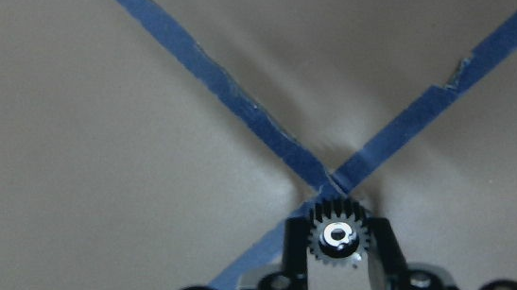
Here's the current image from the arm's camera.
Give your best guess for how wide the bearing gear is. No need to be exact. Reply in plain English.
=> The width across the bearing gear works out to 0.02 m.
How far away does the bearing gear sit from the point where this was shot? No need to be exact. Reply in plain English.
=> The z-distance from the camera to the bearing gear is 0.15 m.
